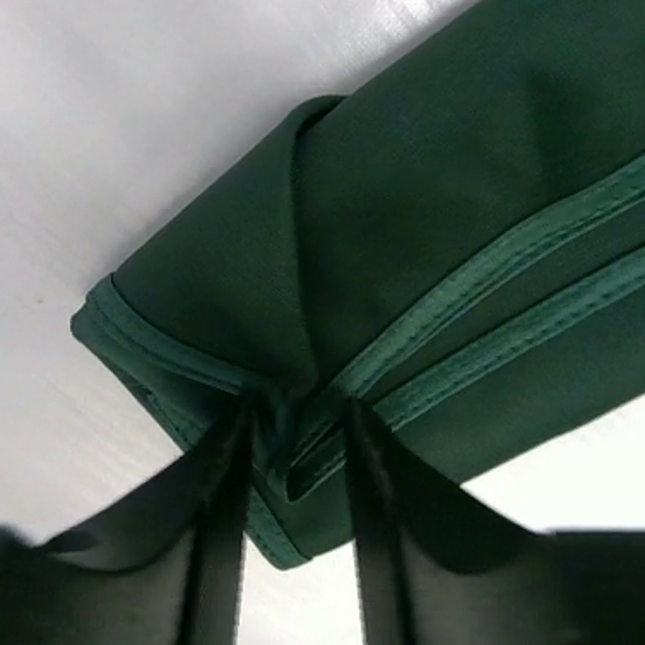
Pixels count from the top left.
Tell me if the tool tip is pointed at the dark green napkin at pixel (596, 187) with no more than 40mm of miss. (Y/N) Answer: N.
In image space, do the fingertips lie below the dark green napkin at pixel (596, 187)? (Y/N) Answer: Y.
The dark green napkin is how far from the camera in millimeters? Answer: 131
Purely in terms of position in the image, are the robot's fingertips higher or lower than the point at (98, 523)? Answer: Higher.
